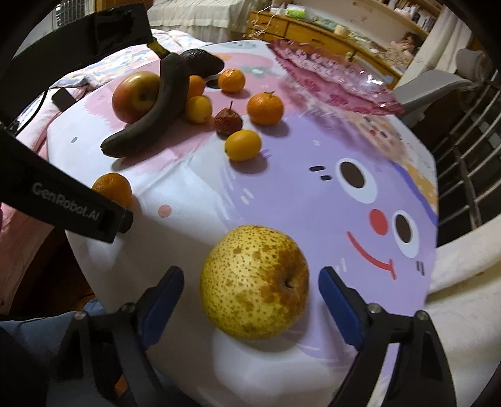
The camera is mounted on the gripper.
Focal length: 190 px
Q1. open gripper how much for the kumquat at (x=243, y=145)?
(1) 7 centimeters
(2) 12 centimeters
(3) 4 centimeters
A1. 3

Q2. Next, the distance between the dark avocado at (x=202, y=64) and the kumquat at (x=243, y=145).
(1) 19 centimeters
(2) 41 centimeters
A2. 1

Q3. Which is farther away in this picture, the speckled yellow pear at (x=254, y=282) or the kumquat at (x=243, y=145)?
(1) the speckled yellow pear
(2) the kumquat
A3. 2

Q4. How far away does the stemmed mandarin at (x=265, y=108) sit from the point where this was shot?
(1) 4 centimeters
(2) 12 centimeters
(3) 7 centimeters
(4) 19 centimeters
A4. 4

